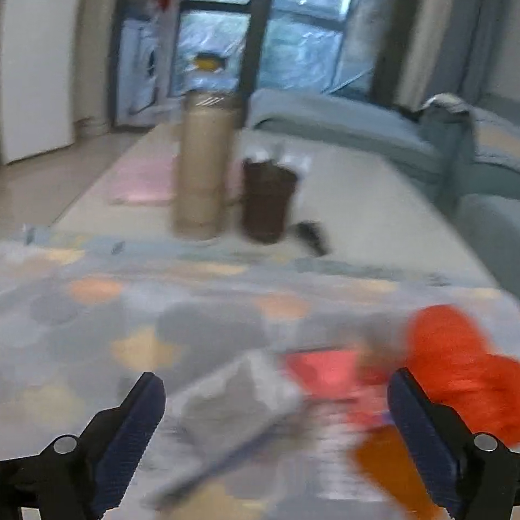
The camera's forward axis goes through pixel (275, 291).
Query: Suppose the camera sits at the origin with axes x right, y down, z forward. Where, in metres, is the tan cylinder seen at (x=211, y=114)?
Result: (-0.067, -0.176, 0.307)
